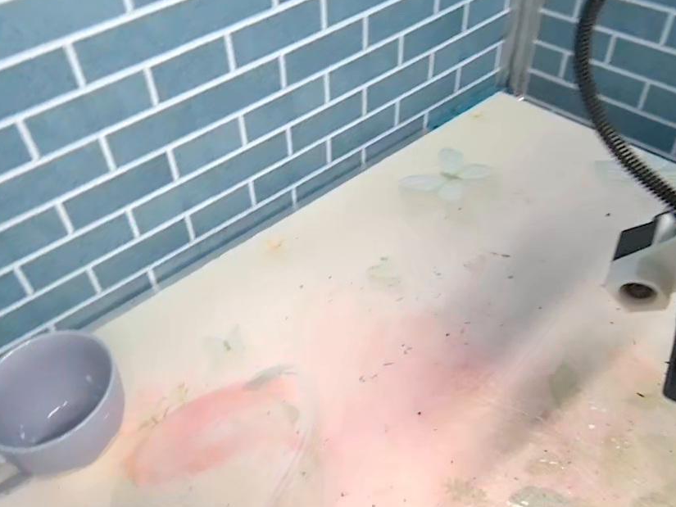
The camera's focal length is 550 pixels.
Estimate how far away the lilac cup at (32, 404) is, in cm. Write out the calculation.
Actual span ≈ 11.7 cm
Opposite edges: (16, 348), (54, 475)
Apparent span = sqrt((54 - 16)^2 + (475 - 348)^2) = 133 px
Distance = focal length * actual span / apparent span = 550 * 11.7 / 133 = 48.4 cm
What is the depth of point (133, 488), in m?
0.489
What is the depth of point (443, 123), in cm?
87.1
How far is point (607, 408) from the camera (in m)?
0.492
